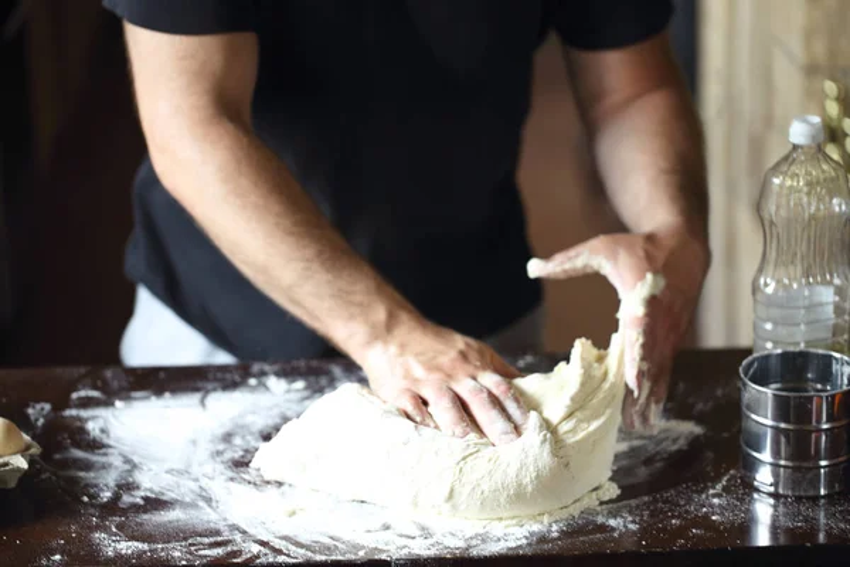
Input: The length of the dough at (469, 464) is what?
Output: Approximately 29 centimeters.
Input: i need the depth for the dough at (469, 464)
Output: Looks like 154 centimeters.
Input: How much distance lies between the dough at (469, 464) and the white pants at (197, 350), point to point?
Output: Approximately 55 centimeters.
